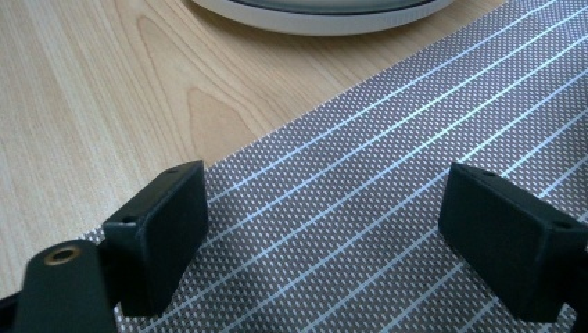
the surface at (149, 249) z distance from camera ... 6.2 cm.
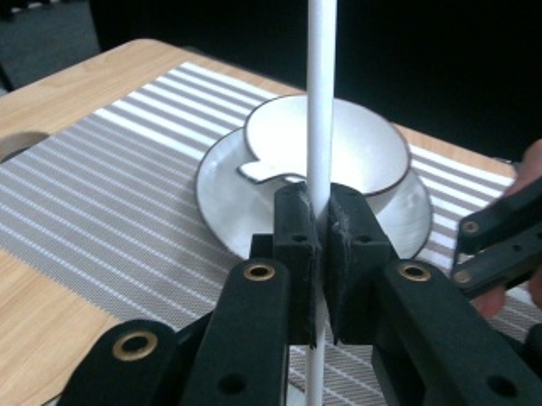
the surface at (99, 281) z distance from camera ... 24.0 cm.
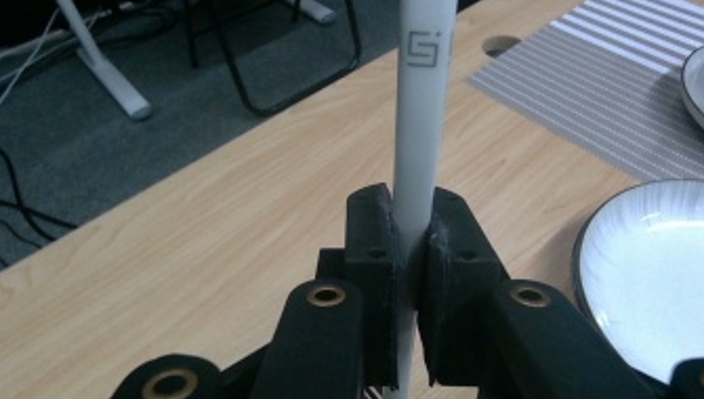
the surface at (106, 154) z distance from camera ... 134.3 cm.
